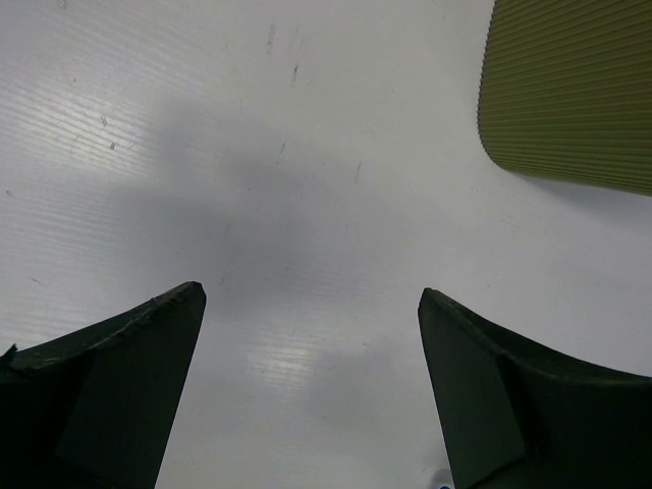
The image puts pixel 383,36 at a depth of 12 inches.
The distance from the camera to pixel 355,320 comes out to 14 inches.
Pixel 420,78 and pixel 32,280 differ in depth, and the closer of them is pixel 32,280.
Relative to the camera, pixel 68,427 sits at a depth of 3 inches.
